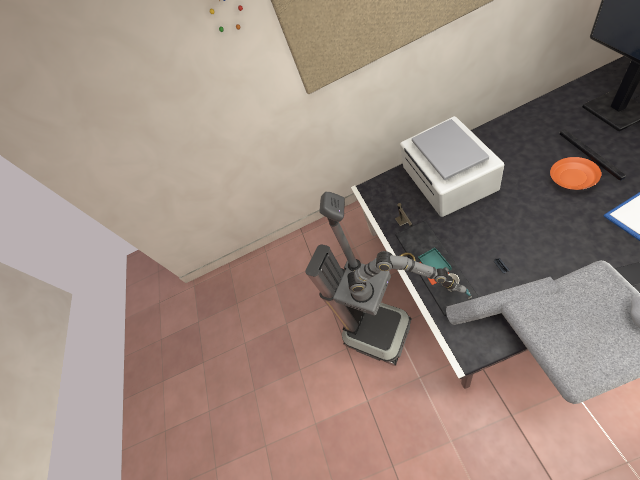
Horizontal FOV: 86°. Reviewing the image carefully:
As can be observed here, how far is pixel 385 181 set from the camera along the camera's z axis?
110.29 inches

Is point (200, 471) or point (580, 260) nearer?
point (580, 260)

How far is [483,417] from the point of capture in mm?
2430

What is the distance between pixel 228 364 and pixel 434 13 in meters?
3.367

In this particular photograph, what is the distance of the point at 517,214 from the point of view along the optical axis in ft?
7.574

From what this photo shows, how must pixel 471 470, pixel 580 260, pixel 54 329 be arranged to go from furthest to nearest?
pixel 54 329, pixel 471 470, pixel 580 260

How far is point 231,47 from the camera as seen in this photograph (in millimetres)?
2265

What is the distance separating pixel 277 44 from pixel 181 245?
210.8cm

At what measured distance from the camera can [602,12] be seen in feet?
7.197

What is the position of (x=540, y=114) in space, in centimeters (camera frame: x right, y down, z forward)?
(171.4, -97.6, 267.9)

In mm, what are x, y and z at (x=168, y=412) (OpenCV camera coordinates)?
(-1395, 1588, 3172)

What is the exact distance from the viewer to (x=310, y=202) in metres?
3.608

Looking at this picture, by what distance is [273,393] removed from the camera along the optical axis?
296.9 cm

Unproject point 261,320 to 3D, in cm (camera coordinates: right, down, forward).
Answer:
(-57.3, 78.9, 337.7)

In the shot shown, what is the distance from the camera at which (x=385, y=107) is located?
118.49 inches

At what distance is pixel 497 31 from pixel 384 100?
3.384 ft

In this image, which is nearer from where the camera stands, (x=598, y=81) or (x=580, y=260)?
(x=580, y=260)

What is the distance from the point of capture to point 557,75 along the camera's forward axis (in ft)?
11.063

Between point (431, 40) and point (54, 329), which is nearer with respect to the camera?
point (431, 40)

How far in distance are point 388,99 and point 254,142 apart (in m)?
1.203

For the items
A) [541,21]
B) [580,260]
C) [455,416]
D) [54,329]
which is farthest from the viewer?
[54,329]

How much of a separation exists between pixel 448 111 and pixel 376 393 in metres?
2.612

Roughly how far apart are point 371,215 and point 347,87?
104.6cm
